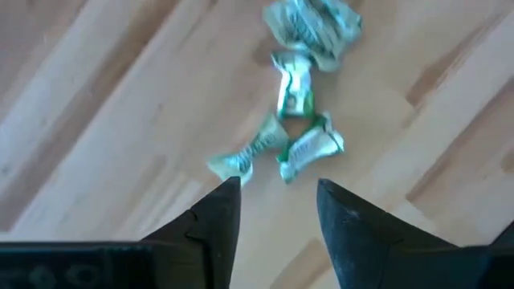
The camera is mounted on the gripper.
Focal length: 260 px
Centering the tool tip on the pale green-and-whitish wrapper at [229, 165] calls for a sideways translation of 31 mm to the left.
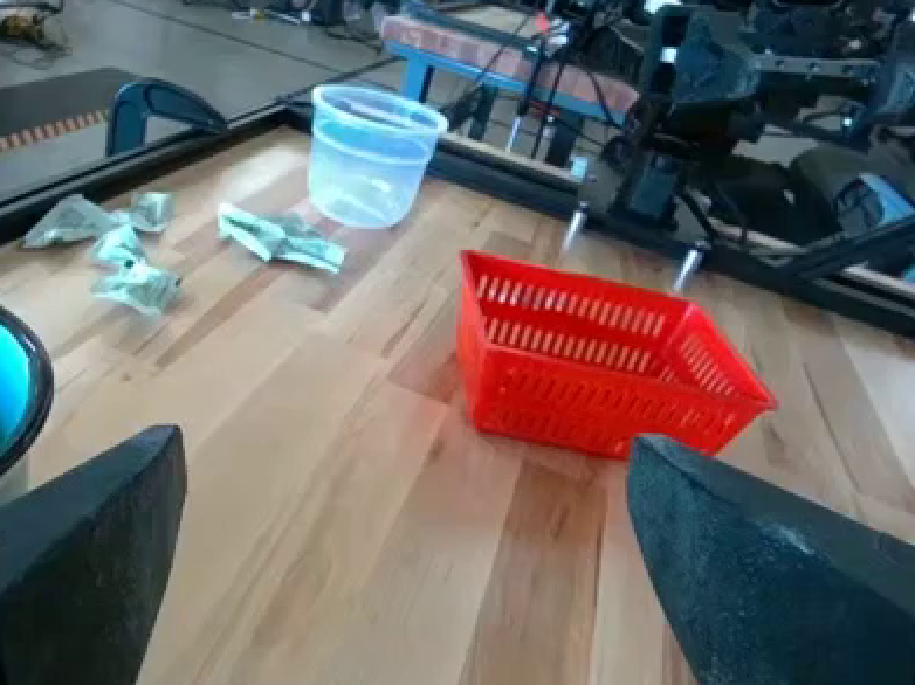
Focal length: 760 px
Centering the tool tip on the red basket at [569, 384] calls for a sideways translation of 95 mm to the right.
